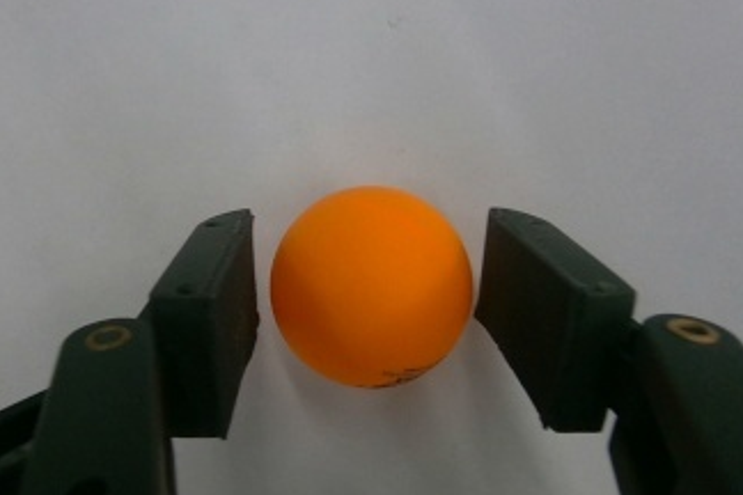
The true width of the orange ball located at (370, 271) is 3.8 cm.
